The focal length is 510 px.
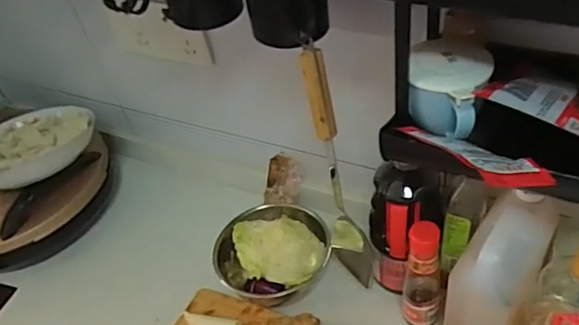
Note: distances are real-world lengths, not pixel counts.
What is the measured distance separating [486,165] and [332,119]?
0.18m

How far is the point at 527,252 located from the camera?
53.6 centimetres

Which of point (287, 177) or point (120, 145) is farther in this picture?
point (120, 145)

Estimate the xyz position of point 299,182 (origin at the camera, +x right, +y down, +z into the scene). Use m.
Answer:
(0.018, 0.033, 0.833)

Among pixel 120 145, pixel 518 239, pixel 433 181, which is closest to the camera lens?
pixel 518 239

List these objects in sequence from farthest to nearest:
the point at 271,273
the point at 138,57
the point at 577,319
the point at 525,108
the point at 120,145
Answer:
the point at 120,145 > the point at 138,57 > the point at 271,273 > the point at 577,319 > the point at 525,108

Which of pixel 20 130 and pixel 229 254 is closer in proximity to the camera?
pixel 229 254

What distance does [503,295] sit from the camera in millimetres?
509

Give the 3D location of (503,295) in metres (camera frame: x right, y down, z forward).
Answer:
(0.226, 0.140, 0.508)

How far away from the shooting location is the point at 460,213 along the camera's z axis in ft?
1.98

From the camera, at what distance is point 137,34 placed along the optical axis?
2.507ft

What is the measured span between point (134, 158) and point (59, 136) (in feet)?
0.47

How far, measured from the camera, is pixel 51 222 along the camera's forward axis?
32.45 inches

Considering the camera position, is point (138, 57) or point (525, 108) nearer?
point (525, 108)

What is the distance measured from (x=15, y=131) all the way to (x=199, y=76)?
304 mm

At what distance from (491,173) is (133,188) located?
705mm

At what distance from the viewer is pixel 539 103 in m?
0.41

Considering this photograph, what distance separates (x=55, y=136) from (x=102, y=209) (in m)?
0.14

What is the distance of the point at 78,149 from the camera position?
0.84m

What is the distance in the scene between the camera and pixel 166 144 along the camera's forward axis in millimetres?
958

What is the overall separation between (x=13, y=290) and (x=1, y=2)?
1.680 ft

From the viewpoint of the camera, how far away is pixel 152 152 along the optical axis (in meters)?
0.96

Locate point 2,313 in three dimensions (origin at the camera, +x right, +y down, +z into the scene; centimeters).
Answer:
(-40.6, 21.9, 78.2)
